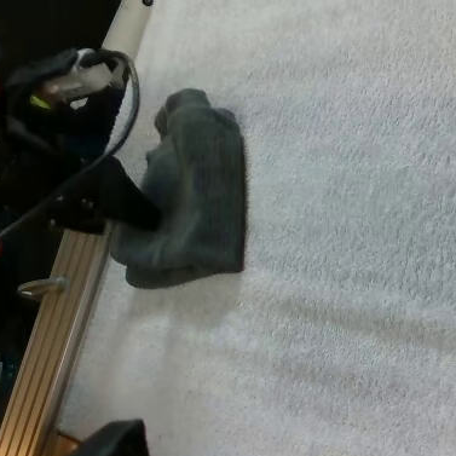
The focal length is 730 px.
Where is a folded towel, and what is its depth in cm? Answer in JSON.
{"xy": [196, 194], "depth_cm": 56.1}
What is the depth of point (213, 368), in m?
0.53
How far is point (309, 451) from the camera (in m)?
0.45
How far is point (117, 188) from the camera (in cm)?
56.2
